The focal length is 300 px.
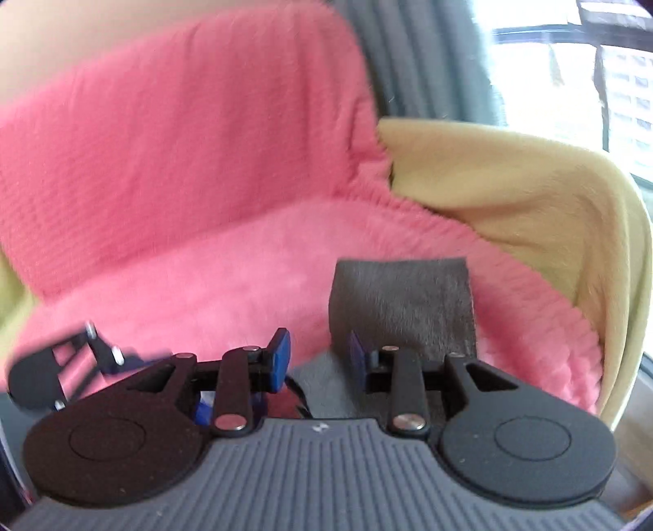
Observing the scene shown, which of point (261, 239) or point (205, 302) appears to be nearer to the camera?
point (205, 302)

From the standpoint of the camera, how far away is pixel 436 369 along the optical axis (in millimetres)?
87

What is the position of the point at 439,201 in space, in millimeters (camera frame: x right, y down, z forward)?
(172, -86, 404)

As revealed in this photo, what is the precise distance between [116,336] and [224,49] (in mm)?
493

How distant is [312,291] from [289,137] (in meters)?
0.336

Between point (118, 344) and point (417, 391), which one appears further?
point (118, 344)

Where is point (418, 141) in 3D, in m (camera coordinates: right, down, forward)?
(0.153, -0.184, 0.424)

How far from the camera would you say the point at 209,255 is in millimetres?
454

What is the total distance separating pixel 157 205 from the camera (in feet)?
1.560

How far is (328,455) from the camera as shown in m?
0.045

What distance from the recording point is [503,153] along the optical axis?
0.924 ft

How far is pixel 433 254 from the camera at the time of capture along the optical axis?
12.18 inches

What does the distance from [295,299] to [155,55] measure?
49.8 centimetres

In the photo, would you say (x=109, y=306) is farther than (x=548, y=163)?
Yes

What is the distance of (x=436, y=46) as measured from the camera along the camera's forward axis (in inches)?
15.47

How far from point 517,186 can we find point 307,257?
271 mm

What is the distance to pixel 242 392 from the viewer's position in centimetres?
6.8

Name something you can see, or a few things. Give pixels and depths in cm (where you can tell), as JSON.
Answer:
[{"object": "bright window", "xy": [612, 82]}, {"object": "yellow blanket", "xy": [531, 196], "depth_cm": 26.6}, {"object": "grey cloth", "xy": [404, 302]}]
